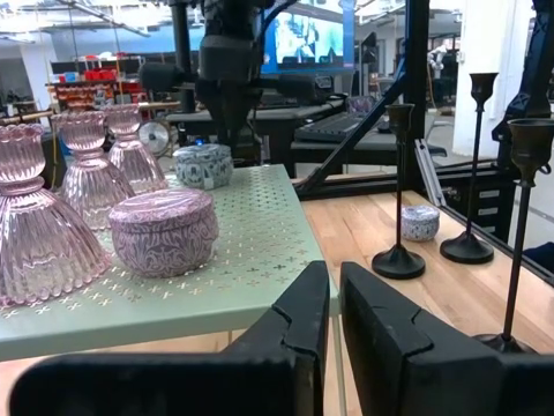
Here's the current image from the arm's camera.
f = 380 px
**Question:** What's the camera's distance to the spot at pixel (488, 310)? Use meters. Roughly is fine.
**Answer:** 0.38 m.

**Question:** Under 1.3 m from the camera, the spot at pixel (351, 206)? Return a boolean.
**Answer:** True

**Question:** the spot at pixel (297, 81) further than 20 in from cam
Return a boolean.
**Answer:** False

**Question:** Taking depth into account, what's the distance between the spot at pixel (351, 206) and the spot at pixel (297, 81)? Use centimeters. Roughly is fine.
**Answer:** 37 cm.

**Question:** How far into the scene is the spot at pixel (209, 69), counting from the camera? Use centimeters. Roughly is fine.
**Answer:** 35 cm.

